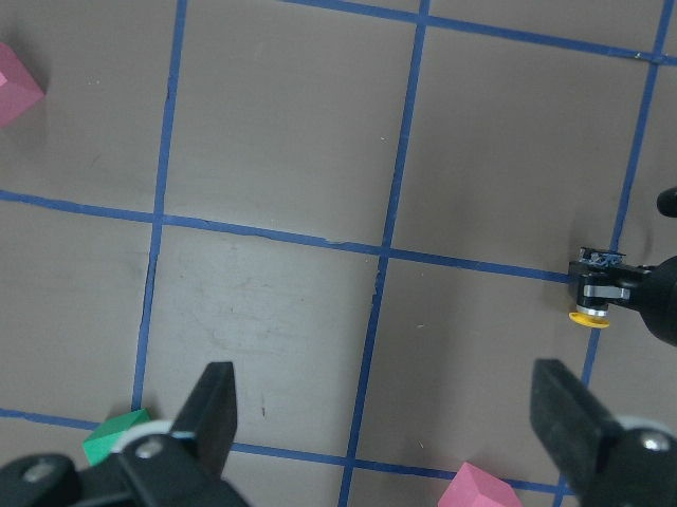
Query: the depth at the point at (63, 364)? Report lengths in inches.
Result: Approx. 20.6in.
Query: How much distance separates the camera from the point at (568, 189)? Report lengths in inches.
Result: Approx. 20.1in.
Query: Does the point at (71, 75) lie beyond 10in of the camera?
Result: Yes.
